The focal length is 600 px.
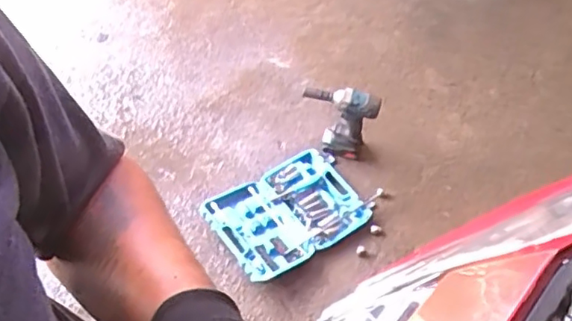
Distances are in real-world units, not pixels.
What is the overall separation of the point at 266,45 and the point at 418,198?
2.405ft

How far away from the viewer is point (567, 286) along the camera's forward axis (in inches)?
22.12

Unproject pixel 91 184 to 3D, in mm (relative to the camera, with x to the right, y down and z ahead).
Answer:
(-123, 15, 378)

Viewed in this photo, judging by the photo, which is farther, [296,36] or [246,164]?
[296,36]

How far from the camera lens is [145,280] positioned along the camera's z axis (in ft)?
1.118

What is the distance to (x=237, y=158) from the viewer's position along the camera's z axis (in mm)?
1722

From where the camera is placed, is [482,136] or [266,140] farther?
[482,136]

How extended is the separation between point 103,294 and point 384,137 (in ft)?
4.939

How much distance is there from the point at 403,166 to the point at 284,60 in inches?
20.59

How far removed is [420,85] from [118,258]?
172.9 centimetres

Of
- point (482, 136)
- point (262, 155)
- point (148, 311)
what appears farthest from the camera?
point (482, 136)

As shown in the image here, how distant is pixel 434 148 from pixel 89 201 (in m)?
1.531

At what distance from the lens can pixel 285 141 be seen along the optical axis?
70.94 inches

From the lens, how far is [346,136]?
1.735 meters

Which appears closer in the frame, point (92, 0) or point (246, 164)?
point (246, 164)

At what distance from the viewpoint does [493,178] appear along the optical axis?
5.729 ft

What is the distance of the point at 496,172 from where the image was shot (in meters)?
1.762

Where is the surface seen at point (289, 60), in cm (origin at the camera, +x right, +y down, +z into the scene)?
(1.1, -32.6, 196.1)

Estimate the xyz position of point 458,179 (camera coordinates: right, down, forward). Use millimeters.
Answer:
(497, 55, 1723)

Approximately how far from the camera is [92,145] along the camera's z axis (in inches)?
14.92

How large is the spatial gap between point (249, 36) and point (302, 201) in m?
0.688

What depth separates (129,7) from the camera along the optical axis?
2.034 metres

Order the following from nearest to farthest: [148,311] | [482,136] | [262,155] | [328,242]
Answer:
1. [148,311]
2. [328,242]
3. [262,155]
4. [482,136]
